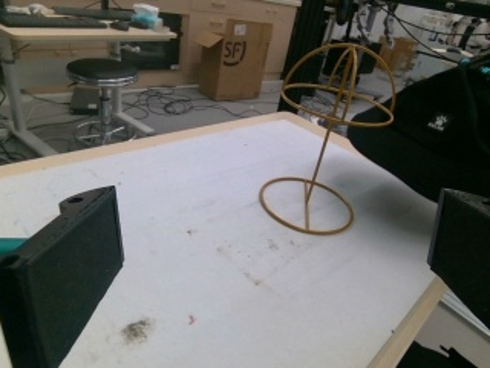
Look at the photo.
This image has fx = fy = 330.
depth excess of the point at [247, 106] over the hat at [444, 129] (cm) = 246.5
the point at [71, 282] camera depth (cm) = 6.7
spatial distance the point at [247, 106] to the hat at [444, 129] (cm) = 255.2
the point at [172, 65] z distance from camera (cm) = 293.2
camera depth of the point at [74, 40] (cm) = 137.4
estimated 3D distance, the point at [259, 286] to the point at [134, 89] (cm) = 274.6
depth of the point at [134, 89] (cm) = 279.9
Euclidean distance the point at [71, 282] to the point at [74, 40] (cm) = 159.8
